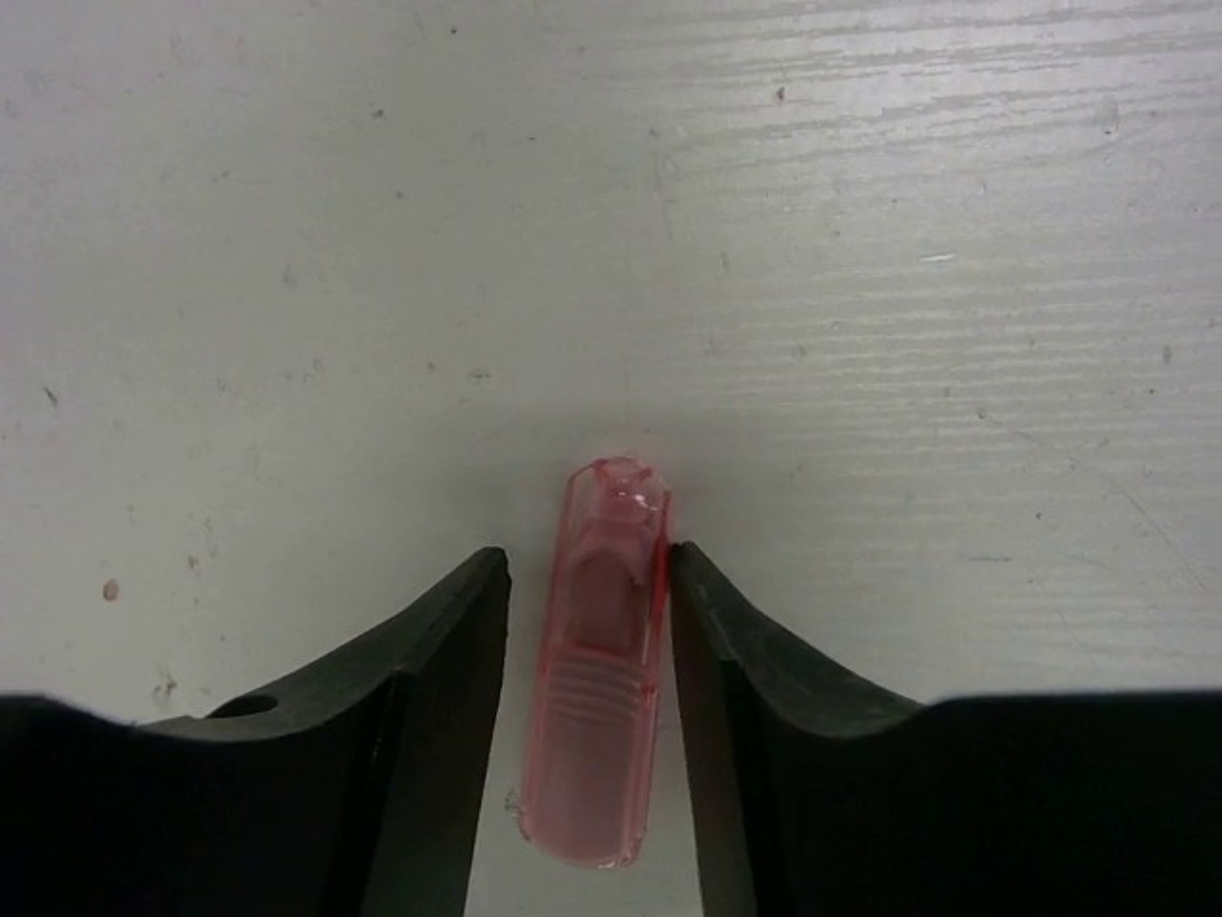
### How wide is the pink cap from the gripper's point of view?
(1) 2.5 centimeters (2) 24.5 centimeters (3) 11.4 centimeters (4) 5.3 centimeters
1

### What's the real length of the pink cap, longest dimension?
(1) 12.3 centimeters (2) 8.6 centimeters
2

